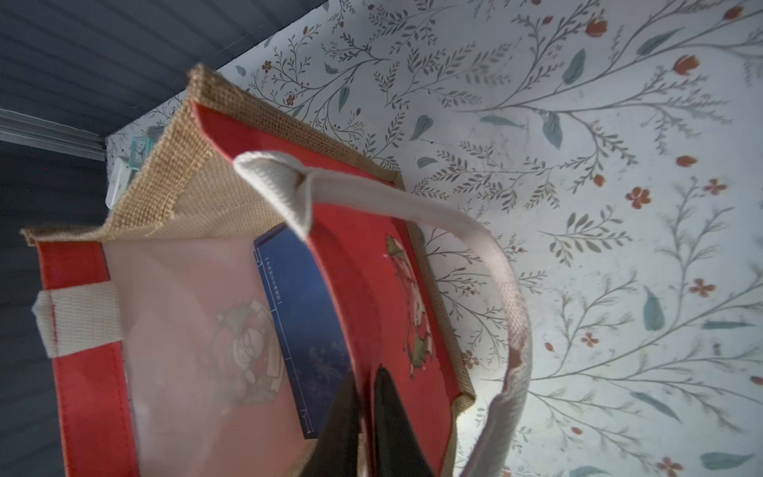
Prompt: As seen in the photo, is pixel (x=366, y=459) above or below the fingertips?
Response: below

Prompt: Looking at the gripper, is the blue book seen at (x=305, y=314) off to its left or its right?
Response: left

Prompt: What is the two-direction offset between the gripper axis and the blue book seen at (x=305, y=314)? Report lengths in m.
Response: left by 0.07 m / down by 0.10 m

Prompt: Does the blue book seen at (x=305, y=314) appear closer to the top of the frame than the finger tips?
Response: yes

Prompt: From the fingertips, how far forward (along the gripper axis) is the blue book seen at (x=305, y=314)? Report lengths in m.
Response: 0.14 m

